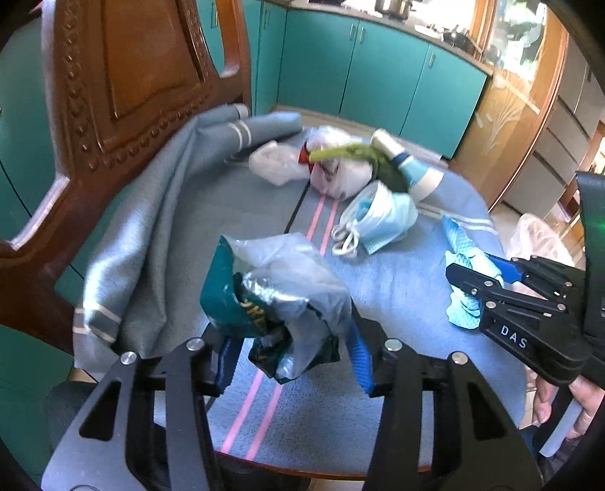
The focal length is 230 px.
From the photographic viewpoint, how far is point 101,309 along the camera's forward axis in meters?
0.086

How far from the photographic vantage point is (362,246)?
7.89 inches

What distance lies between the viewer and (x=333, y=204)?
0.761ft

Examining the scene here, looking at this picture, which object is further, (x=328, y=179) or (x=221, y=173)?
(x=221, y=173)

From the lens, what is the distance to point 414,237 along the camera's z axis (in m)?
0.214

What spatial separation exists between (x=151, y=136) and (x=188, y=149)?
37 mm

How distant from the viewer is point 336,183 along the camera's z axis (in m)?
0.214

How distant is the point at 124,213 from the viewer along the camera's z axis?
0.125 m

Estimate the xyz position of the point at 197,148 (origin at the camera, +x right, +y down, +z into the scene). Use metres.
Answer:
(-0.090, -0.089, 0.193)

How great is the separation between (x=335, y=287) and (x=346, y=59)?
1.471 m

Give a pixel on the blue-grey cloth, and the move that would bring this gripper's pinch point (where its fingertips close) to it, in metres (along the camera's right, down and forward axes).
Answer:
(144,227), offset (-0.093, -0.045, -0.007)

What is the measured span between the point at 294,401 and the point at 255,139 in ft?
0.839

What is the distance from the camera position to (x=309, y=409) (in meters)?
0.114

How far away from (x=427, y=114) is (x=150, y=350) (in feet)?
5.361

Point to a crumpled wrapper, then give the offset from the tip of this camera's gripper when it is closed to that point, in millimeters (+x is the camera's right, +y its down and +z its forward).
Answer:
(272, 298), offset (-7, -15, -50)

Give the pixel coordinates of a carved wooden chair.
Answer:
(114, 76)

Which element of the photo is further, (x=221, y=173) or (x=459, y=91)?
(x=459, y=91)

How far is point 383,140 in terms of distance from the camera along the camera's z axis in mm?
207

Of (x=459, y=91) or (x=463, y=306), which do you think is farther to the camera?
(x=459, y=91)

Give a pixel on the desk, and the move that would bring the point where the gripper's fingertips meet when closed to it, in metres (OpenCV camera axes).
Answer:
(189,212), offset (-0.100, -0.065, 0.076)

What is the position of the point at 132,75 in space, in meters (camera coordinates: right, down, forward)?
(-0.124, -0.129, 0.110)
